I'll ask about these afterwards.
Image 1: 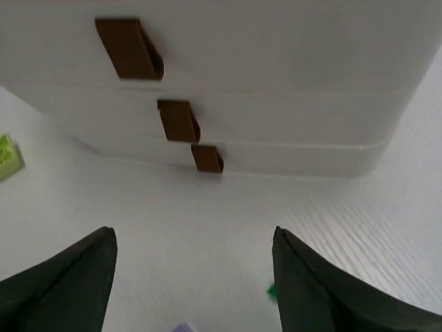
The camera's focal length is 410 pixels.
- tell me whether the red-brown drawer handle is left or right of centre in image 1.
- left
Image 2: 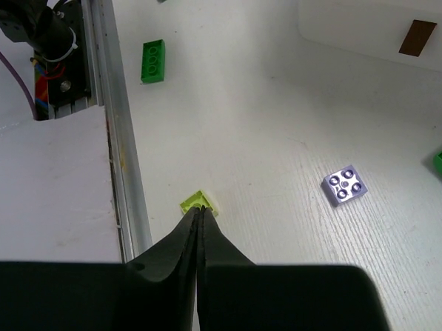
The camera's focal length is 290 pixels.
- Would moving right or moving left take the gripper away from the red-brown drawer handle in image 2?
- left
